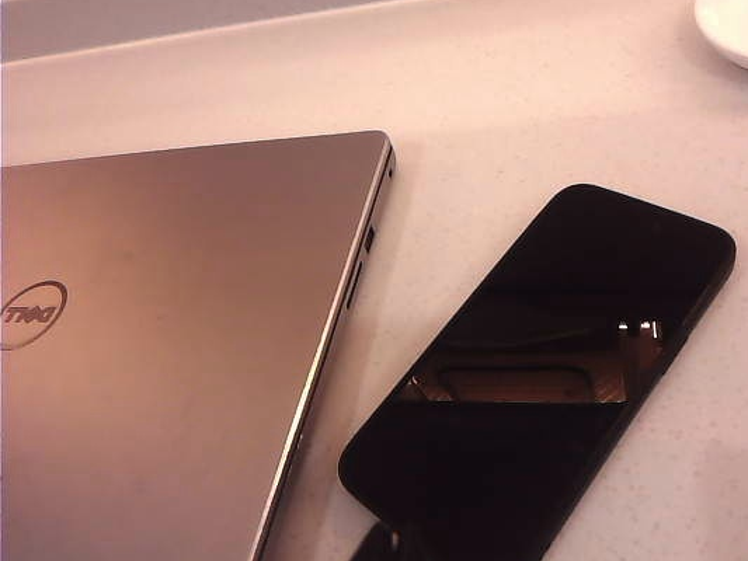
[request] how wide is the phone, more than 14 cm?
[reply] No.
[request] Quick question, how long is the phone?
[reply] Roughly 16.1 cm.
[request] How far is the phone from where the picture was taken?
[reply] Roughly 22.5 cm.
